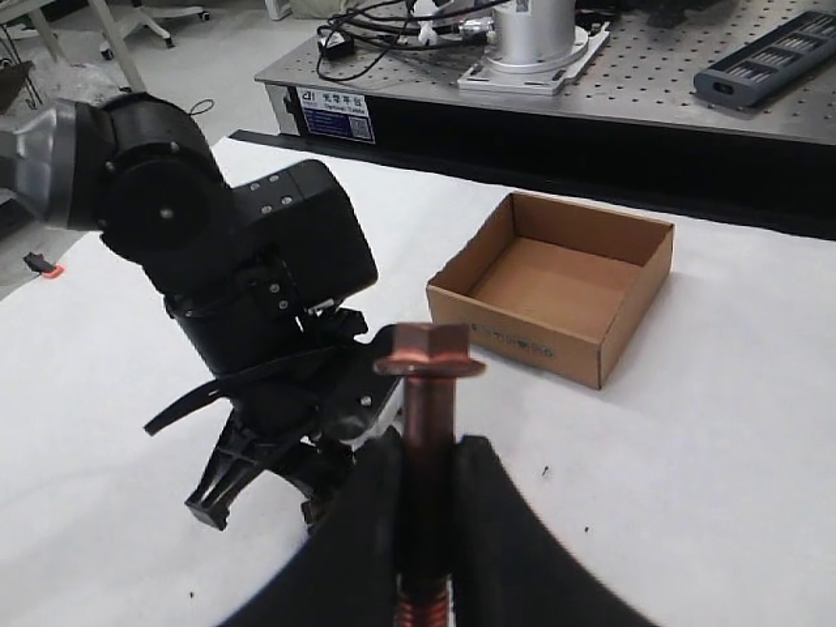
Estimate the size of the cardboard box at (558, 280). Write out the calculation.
Physical size ≈ 16.3 cm
Endpoints: (464, 246), (647, 312)
Size in pixels = √((647 − 464)² + (312 − 246)²) = 195 px
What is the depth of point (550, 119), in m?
0.699
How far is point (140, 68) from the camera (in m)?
3.244
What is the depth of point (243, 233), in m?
0.292
